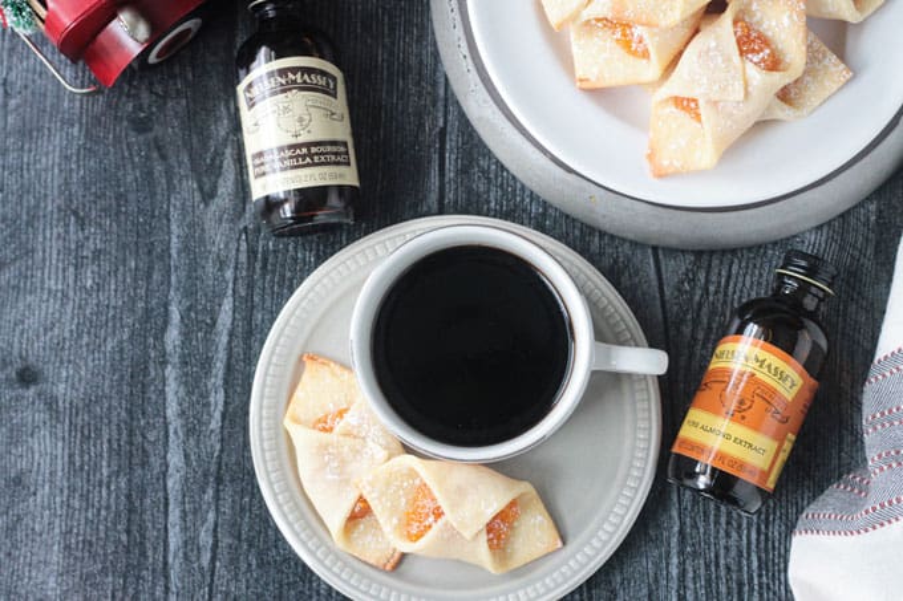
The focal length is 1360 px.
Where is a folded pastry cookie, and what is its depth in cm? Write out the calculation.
Location: (339, 455)
Opposite edges: (312, 354), (368, 561)
Apparent span = sqrt((368 - 312)^2 + (561 - 354)^2) = 214 px
True span ≈ 8.4 cm
Depth = focal length * true span / apparent span = 1360 * 8.4 / 214 = 53.4 cm
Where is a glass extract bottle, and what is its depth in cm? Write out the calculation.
Location: (756, 392)
Opposite edges: (711, 498), (814, 256)
Apparent span = sqrt((814 - 711)^2 + (498 - 256)^2) = 263 px
True span ≈ 10.1 cm
Depth = focal length * true span / apparent span = 1360 * 10.1 / 263 = 52.2 cm
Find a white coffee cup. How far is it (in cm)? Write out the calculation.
Location: (574, 313)
Opposite edges: (353, 316), (664, 372)
Apparent span = sqrt((664 - 353)^2 + (372 - 316)^2) = 316 px
True span ≈ 11.5 cm
Depth = focal length * true span / apparent span = 1360 * 11.5 / 316 = 49.5 cm
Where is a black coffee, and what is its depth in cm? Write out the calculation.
Location: (472, 346)
Opposite edges: (456, 442), (488, 248)
Apparent span = sqrt((488 - 456)^2 + (442 - 248)^2) = 197 px
True span ≈ 7.4 cm
Depth = focal length * true span / apparent span = 1360 * 7.4 / 197 = 51.1 cm
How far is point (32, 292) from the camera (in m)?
0.578
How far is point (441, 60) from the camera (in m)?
0.575
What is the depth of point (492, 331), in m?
0.510
